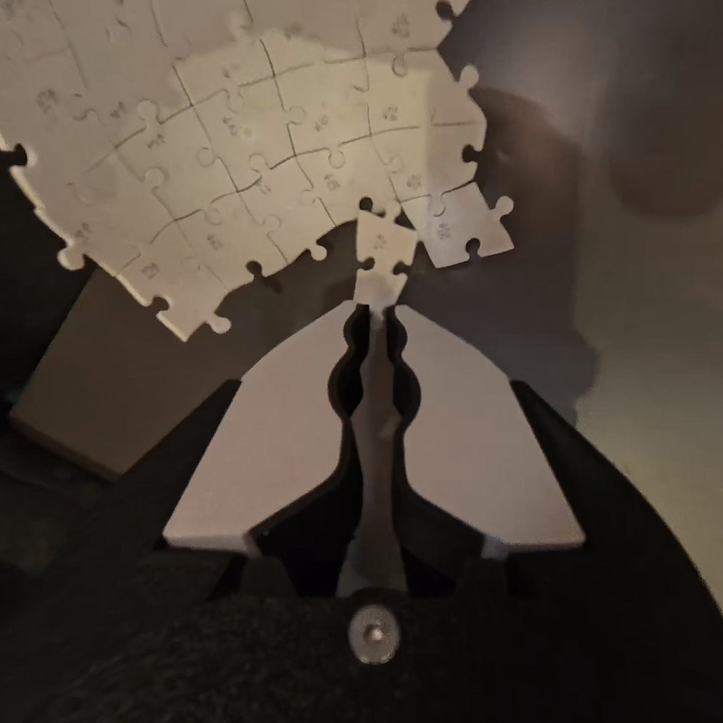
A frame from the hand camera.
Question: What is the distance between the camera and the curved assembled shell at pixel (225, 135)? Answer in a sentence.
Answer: The depth is 13.0 centimeters.

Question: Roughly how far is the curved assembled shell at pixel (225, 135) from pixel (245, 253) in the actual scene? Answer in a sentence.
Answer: They're about 3.7 centimeters apart.

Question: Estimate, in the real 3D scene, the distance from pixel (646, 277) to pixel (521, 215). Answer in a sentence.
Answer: They're about 4.3 centimeters apart.

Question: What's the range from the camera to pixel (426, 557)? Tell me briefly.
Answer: Roughly 7.4 centimeters.

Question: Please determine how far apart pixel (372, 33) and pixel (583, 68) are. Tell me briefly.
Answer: roughly 6.8 centimeters

